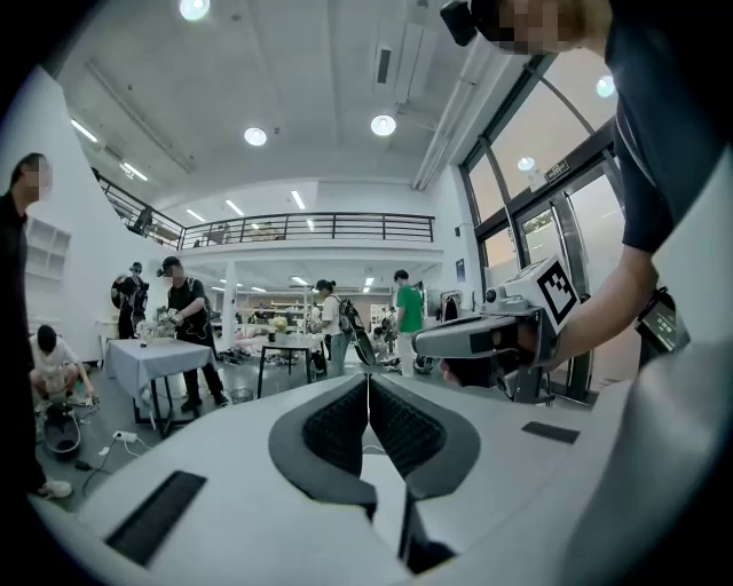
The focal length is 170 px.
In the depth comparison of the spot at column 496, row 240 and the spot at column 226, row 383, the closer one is the spot at column 226, row 383.
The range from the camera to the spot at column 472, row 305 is 3.08 m.
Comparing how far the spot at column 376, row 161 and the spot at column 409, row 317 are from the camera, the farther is the spot at column 376, row 161.
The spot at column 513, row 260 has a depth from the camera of 2.64 m.
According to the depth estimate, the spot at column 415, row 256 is 4.58 m from the camera.
